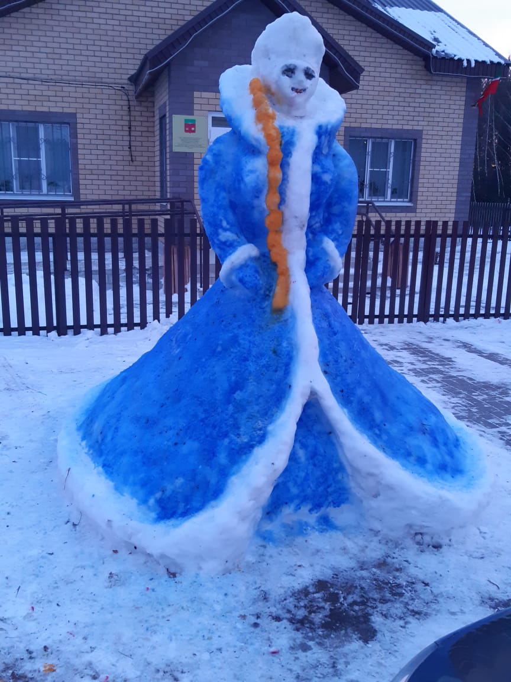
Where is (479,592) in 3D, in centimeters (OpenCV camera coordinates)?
(98, 110, 261)

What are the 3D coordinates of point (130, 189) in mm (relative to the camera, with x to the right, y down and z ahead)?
(-2640, -3189, 12617)

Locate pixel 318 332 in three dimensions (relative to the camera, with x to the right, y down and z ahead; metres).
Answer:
(0.30, -0.04, 2.89)

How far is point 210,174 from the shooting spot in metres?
2.85

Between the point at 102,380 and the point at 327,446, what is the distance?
2.93m

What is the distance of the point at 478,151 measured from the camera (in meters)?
29.8

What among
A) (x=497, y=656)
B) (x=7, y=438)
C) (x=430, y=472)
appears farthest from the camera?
(x=7, y=438)

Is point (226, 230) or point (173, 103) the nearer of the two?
point (226, 230)

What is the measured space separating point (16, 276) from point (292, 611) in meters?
5.19

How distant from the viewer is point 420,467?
293 centimetres

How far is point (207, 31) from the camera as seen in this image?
10711mm

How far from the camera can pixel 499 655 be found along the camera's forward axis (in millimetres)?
1464

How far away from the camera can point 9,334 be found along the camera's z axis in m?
6.80

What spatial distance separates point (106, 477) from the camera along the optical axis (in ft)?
9.72

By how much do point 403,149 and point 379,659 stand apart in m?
13.2

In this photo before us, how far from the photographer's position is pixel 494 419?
464cm

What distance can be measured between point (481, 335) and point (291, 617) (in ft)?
19.4

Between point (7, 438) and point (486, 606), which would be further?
point (7, 438)

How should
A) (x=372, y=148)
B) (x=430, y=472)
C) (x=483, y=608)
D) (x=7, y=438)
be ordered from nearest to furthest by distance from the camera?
(x=483, y=608)
(x=430, y=472)
(x=7, y=438)
(x=372, y=148)

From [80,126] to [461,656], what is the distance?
12.4 m

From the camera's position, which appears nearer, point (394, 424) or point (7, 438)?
point (394, 424)

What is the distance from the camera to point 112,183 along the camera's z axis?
12469 millimetres

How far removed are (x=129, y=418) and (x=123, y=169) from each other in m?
10.4
